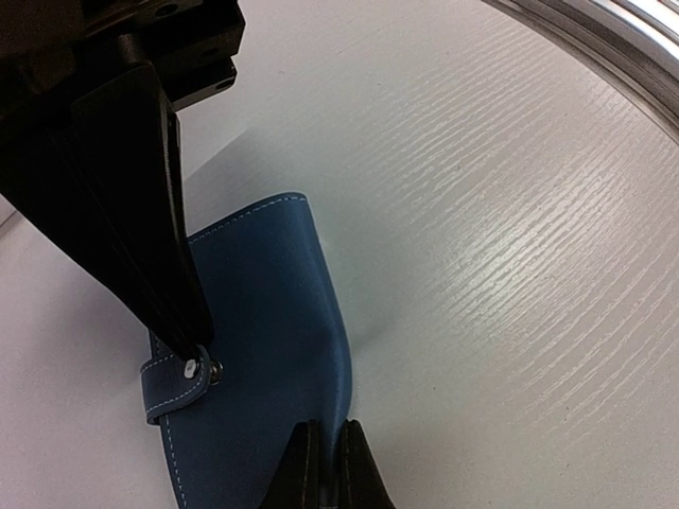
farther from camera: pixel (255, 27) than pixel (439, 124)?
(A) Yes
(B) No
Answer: A
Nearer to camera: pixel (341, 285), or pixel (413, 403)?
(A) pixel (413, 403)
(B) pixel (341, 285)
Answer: A
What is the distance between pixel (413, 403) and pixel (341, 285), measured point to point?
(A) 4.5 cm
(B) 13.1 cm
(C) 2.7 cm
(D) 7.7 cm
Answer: A
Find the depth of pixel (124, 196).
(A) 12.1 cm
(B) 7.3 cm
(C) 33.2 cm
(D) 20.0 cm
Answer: B
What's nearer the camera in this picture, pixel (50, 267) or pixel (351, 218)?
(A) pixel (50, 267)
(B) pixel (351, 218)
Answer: B
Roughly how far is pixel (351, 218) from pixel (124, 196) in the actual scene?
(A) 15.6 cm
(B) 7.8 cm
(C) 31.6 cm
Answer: B
